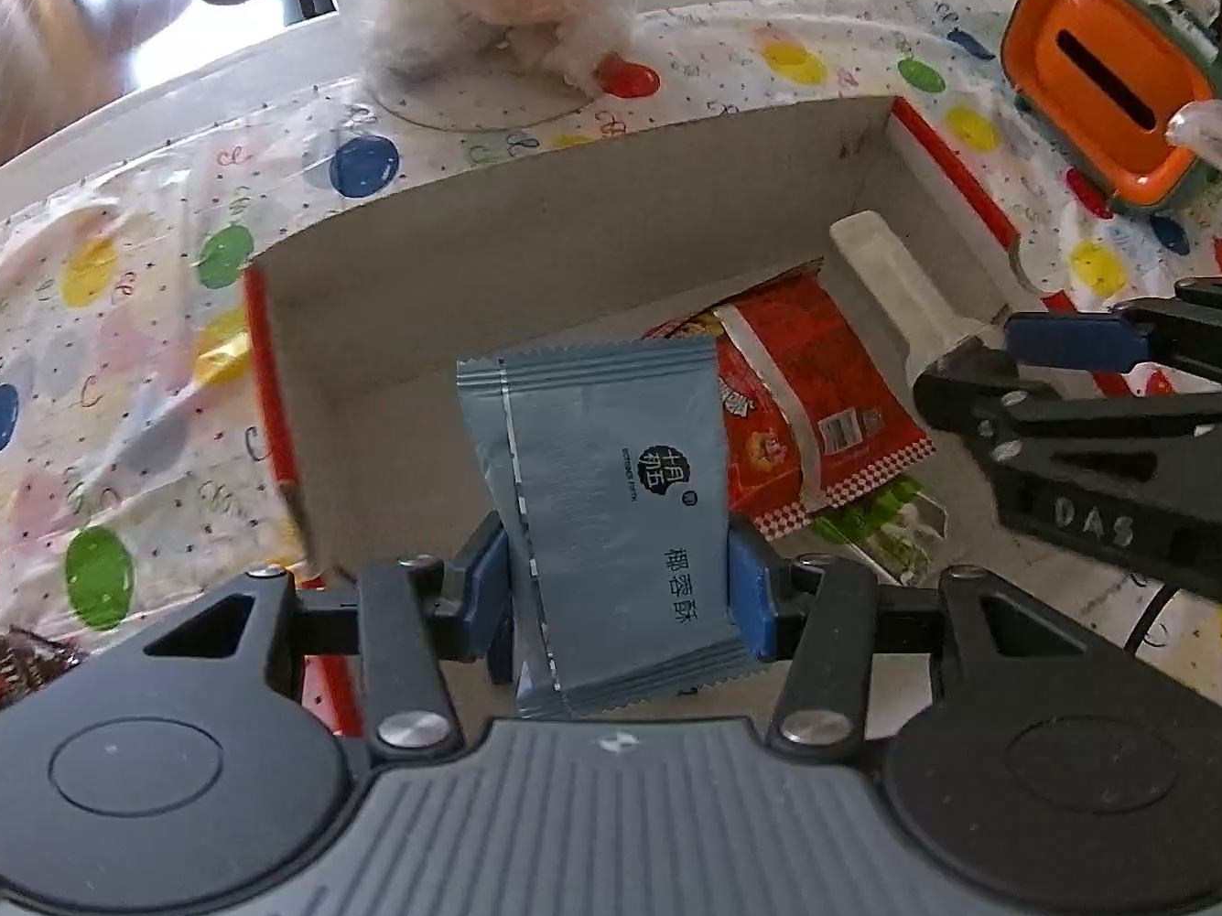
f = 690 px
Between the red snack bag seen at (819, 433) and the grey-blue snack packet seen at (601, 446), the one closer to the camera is the grey-blue snack packet.
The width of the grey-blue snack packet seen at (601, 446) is five centimetres.
